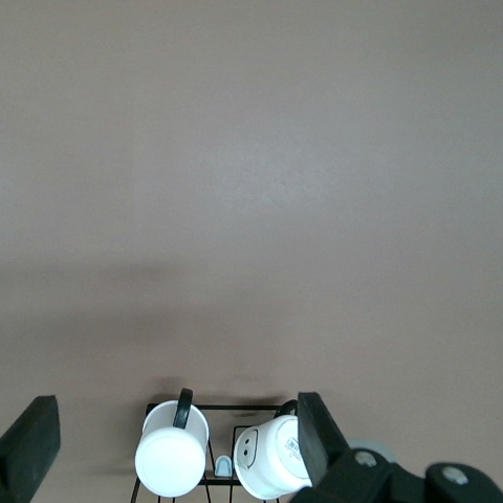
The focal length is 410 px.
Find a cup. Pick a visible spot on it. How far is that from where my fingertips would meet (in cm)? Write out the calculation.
Where the fingertips would meet: at (179, 400), depth ≈ 16.4 cm
Cup: at (174, 440), depth ≈ 49.2 cm
Ahead = object depth − fingertip depth = 49.2 − 16.4 = 32.8 cm
Right of the fingertips ≈ -2.8 cm
Down from the fingertips ≈ 16.9 cm
Total distance = √(ahead² + right² + down²) = √(32.8² + (-2.8)² + 16.9²) = 37.0 cm
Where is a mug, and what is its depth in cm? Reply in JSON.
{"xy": [269, 465], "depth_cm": 48.5}
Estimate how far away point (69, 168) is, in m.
0.600
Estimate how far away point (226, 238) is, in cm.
61.1
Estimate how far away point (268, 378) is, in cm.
63.6
